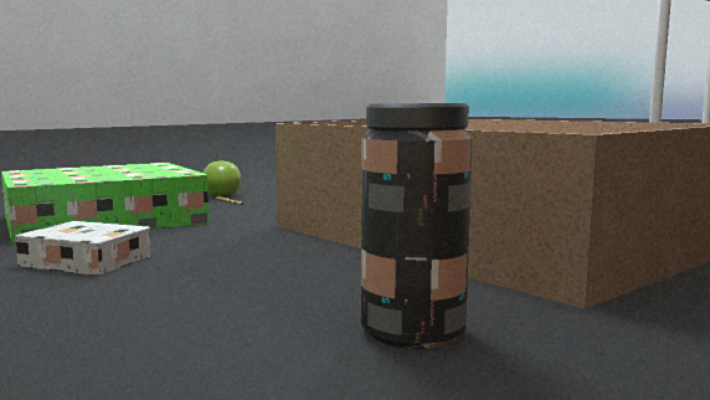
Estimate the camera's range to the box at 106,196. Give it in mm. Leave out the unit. 666
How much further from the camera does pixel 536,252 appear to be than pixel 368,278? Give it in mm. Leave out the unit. 97
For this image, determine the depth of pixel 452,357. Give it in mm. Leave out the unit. 355
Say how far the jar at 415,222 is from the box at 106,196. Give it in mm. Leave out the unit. 443
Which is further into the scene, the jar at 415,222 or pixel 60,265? pixel 60,265
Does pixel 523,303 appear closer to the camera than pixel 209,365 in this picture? No.
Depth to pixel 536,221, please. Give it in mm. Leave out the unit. 464
